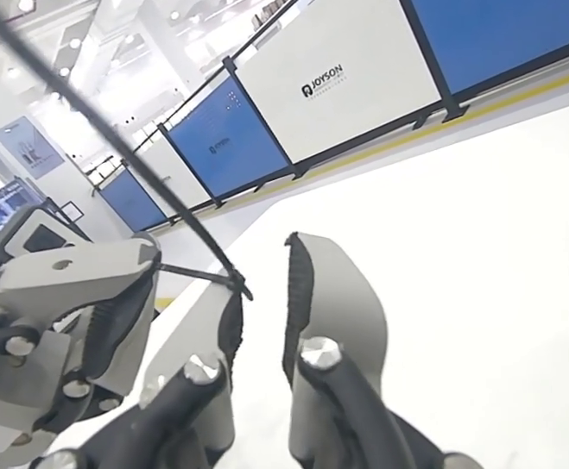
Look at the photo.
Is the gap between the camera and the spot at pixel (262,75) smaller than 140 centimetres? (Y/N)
N
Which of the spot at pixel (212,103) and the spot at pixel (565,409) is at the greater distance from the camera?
The spot at pixel (212,103)
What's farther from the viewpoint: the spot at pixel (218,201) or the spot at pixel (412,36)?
The spot at pixel (218,201)
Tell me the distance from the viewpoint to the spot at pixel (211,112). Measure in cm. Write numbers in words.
Three hundred twenty-eight centimetres
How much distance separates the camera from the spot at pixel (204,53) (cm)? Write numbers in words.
Seven hundred sixty-four centimetres
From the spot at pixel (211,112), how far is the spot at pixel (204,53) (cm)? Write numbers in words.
Five hundred five centimetres
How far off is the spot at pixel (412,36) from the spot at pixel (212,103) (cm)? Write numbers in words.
One hundred fifty-nine centimetres
